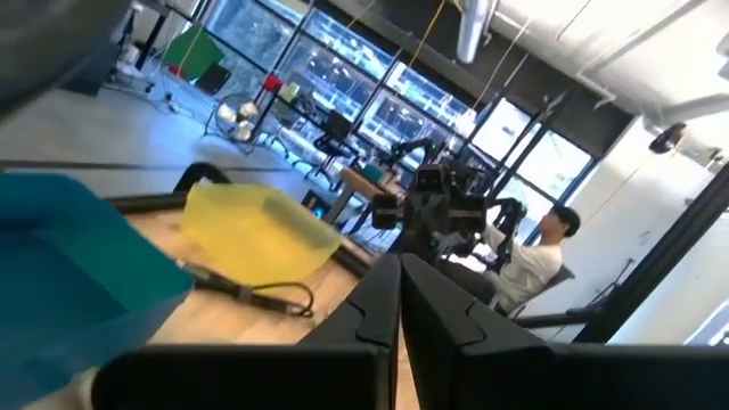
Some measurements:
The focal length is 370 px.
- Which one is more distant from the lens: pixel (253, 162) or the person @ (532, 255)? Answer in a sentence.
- Of pixel (253, 162) and the person @ (532, 255), the one farther from the camera is pixel (253, 162).
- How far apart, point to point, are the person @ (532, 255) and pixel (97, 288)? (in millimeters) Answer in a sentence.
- The person @ (532, 255) and pixel (97, 288) sit about 2218 mm from each other.
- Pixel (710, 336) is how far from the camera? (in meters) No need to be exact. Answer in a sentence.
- The camera is separated from pixel (710, 336) by 4.03 m.
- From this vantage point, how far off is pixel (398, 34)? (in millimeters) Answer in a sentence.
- The depth of pixel (398, 34) is 4739 mm.
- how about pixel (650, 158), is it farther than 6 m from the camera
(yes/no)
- no
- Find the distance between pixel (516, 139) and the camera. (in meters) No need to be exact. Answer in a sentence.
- From the viewpoint of this photo, pixel (516, 139) is 4.55 m away.
